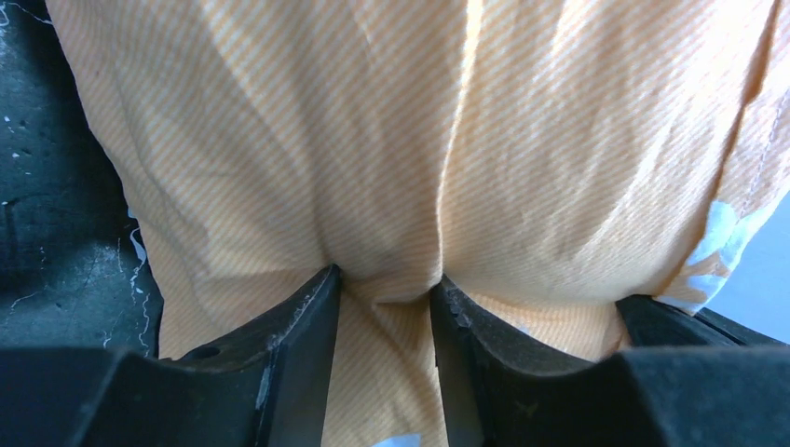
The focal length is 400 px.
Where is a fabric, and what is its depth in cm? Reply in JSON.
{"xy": [527, 148], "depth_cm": 11.6}
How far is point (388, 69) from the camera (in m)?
0.102
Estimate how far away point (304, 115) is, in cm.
11.1
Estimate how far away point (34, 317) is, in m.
0.155
